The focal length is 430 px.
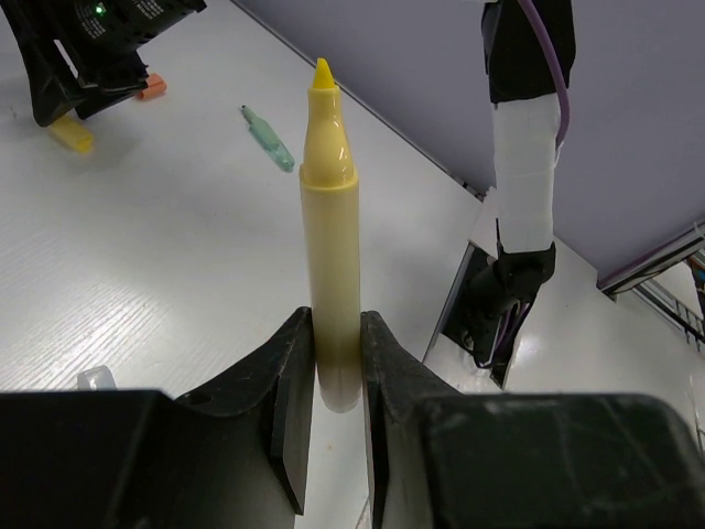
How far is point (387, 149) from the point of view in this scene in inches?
28.67

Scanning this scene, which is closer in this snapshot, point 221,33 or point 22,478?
point 22,478

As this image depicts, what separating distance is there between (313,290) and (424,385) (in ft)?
0.16

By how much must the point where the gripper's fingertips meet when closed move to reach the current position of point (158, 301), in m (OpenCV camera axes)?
(-0.177, 0.012, 0.249)

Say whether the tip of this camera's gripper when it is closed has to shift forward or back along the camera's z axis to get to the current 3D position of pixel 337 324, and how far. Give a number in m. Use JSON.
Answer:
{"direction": "back", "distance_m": 0.026}

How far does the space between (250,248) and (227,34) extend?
418 millimetres

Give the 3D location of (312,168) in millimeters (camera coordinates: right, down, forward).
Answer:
(-10, -24, 101)

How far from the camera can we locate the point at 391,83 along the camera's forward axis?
0.79 m

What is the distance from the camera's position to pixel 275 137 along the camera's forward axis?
59.2cm

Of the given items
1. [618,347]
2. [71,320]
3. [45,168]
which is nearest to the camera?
[71,320]

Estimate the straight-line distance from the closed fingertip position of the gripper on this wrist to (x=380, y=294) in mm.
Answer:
393

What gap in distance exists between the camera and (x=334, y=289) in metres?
0.12

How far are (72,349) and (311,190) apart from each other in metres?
0.33

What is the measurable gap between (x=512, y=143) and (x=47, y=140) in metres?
0.46

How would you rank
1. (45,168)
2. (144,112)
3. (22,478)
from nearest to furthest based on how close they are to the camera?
(22,478) → (45,168) → (144,112)

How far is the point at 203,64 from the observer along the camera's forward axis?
0.62 meters

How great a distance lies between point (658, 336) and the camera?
0.83 m

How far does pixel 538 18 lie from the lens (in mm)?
306

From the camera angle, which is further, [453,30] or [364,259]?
[453,30]

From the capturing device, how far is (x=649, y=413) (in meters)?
0.03

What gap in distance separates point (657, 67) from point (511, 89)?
0.43m

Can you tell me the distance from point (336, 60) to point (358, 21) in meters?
0.08

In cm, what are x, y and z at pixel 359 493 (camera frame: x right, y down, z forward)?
(0.1, 3.0, 5.7)

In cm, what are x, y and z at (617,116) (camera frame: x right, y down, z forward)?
(41.2, -24.3, 67.0)

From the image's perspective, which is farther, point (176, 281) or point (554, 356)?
point (554, 356)

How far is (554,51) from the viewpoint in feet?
1.05

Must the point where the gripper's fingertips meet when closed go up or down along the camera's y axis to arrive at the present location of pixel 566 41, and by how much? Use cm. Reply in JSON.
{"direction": "up", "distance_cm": 18.8}
